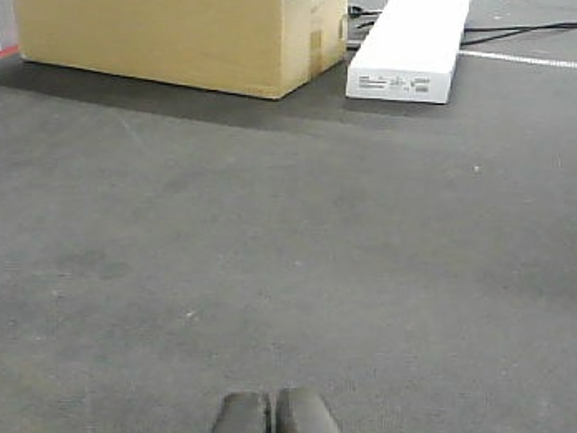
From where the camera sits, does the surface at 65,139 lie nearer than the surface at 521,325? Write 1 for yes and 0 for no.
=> 0
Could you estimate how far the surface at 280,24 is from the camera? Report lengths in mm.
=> Approximately 1093 millimetres
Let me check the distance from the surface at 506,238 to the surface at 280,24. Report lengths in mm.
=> Approximately 474 millimetres
